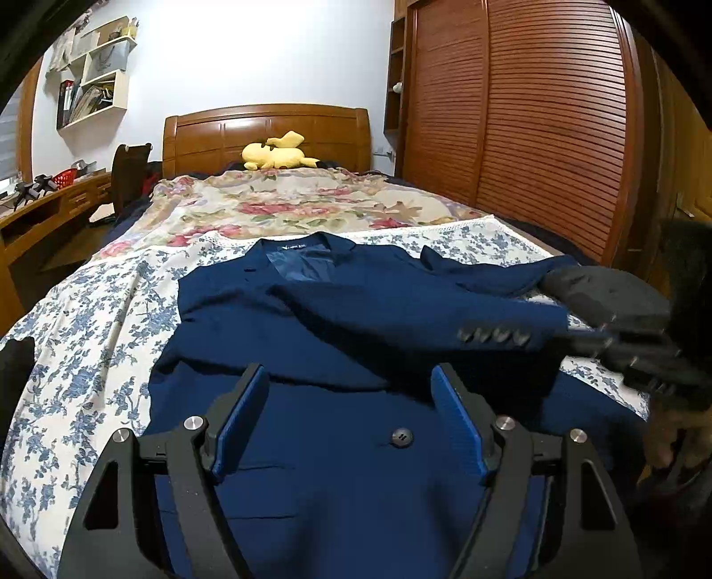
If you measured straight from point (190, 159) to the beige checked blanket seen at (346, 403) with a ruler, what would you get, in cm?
Not in this picture.
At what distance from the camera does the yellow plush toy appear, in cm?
Approx. 137 cm.
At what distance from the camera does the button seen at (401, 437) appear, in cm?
Approx. 20 cm.
